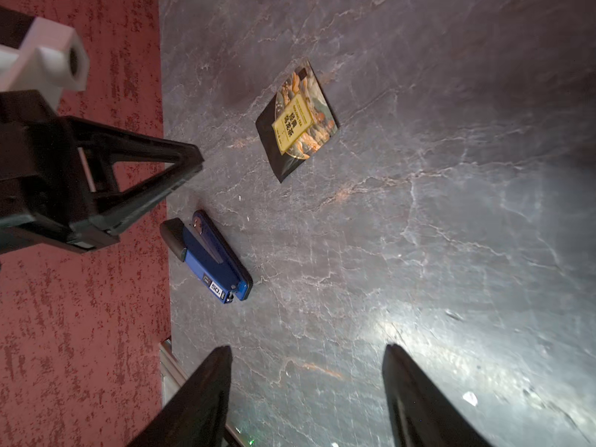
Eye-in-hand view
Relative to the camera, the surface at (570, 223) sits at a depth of 13.4 cm.
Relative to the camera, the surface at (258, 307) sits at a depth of 32.9 cm.
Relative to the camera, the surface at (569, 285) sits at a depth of 13.7 cm.
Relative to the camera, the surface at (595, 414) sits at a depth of 13.7 cm.
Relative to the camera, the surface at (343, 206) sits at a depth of 22.9 cm.
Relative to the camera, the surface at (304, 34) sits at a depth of 23.6 cm.
